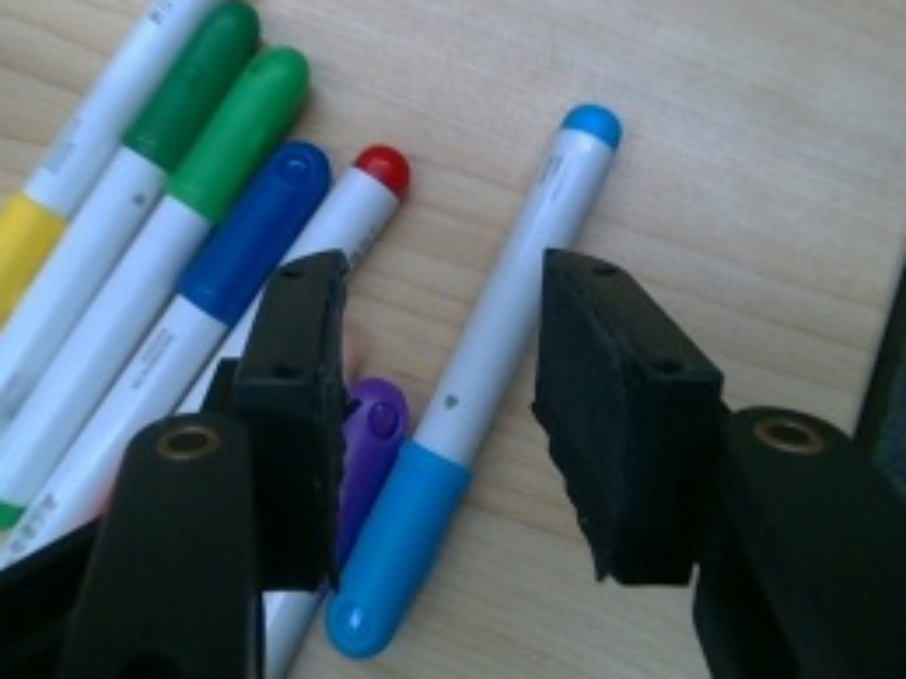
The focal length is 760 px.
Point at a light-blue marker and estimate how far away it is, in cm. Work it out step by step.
Position in the image: (473, 400)
Edge pixels: (448, 368), (505, 395)
Apparent size = √((505 - 448)² + (395 - 368)²) = 63 px
Actual size ≈ 1.4 cm
Distance = focal length · actual size / apparent size = 760 · 1.4 / 63 = 16.9 cm
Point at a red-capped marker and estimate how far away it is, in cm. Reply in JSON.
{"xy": [365, 197], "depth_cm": 18.0}
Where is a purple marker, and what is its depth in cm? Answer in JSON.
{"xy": [372, 446], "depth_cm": 17.0}
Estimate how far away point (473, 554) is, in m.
0.18
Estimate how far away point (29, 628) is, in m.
0.06
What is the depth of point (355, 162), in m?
0.18
